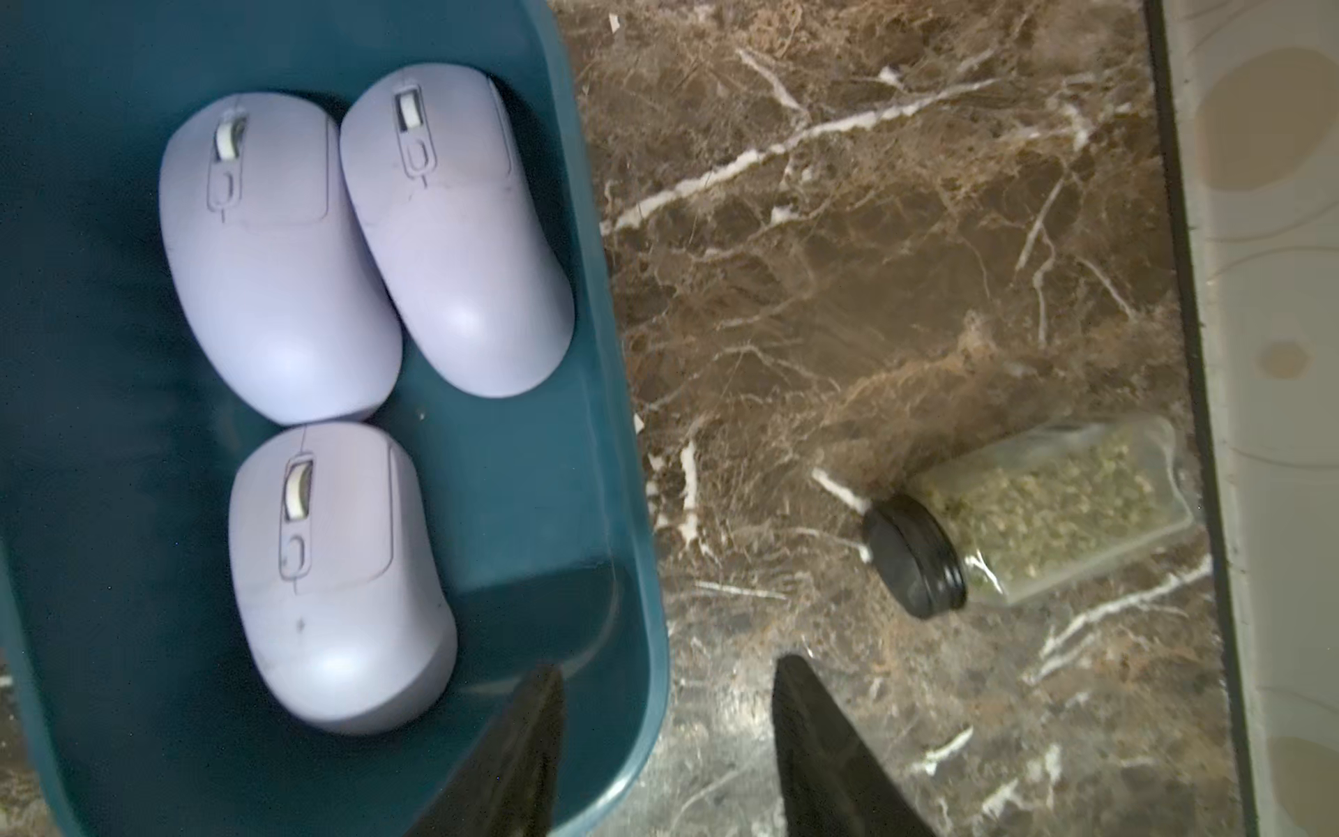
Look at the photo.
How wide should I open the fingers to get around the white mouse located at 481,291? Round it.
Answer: 6 cm.
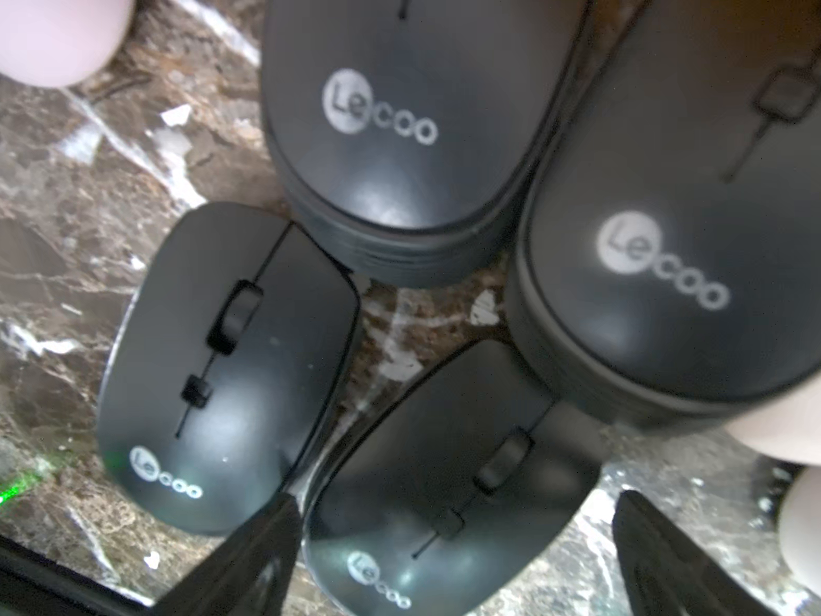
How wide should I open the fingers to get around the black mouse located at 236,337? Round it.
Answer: 5 cm.
